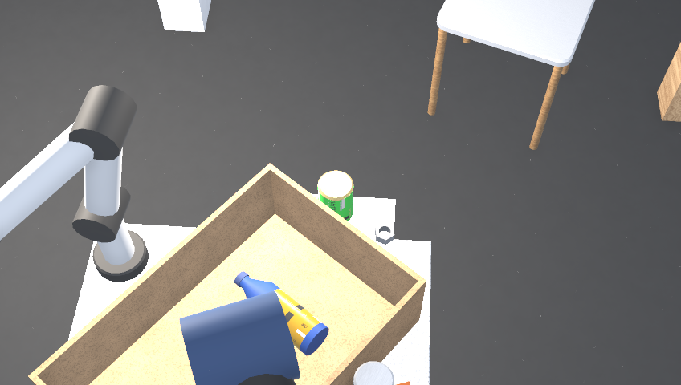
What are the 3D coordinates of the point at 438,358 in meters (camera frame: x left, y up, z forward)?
(-0.295, -0.499, 2.621)

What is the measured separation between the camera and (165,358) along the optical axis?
1.702 metres

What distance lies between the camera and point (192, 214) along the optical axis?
9.511ft

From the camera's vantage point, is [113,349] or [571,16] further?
[571,16]

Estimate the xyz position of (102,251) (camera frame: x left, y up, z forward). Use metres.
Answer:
(0.476, -0.118, 1.750)

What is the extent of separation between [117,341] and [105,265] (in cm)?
18.7

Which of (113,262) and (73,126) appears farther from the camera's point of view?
(113,262)

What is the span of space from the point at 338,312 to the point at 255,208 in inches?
10.68

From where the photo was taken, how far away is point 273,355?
0.815 metres

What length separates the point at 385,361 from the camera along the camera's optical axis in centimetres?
170.3

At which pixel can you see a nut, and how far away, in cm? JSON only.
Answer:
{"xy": [384, 238], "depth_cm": 183.2}

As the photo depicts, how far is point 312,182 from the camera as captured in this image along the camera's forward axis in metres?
2.971

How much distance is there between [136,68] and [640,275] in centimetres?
191.5

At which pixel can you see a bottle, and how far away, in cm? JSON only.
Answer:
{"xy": [295, 314], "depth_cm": 168.0}

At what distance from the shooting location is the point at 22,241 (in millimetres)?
2842

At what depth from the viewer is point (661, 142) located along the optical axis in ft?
10.064

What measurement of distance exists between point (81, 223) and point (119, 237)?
0.324ft

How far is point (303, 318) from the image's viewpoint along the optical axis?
167.7 centimetres

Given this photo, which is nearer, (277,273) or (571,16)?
(277,273)
